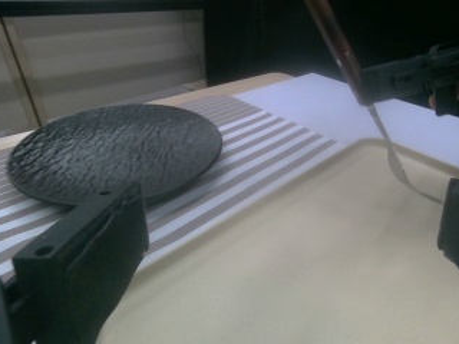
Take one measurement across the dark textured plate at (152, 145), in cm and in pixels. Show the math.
Physical span ≈ 20.3 cm
Edge pixels: (8, 158), (219, 150)
Apparent span = √((219 - 8)² + (158 - 150)²) = 211 px
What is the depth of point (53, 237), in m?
0.06
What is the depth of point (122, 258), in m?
0.08
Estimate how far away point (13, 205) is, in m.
0.28
